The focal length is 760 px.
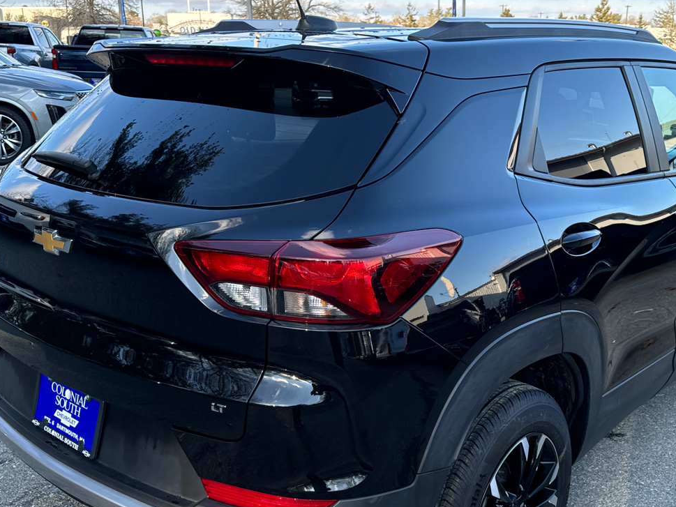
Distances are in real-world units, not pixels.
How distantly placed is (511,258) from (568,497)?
1309 mm

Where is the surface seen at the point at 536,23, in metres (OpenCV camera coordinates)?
(0.74, -0.85, 2.82)

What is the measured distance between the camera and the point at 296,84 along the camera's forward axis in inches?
83.6

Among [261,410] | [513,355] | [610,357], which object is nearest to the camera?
[261,410]

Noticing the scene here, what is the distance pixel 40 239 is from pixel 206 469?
2.84ft

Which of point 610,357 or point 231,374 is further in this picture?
point 610,357

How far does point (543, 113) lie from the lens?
2.47m

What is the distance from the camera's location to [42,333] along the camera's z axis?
2.29 m

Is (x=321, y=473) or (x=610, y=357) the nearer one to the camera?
(x=321, y=473)

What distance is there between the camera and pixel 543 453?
2427 millimetres

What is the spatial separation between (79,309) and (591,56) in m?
1.99

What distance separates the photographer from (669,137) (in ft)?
10.4

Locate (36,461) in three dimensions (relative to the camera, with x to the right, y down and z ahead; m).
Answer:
(-0.91, 0.63, 2.33)

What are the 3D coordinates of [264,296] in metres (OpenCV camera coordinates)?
(-0.17, 0.10, 1.82)

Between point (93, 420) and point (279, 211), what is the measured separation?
33.2 inches

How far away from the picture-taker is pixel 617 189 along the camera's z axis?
269 cm

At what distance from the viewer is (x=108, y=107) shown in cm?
256

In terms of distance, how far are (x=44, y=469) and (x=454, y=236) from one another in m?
1.40

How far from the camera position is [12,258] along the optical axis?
2.43 m

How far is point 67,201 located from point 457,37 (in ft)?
4.21

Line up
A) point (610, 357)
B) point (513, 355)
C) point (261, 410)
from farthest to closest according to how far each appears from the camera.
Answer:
point (610, 357)
point (513, 355)
point (261, 410)

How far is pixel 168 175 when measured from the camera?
215 centimetres
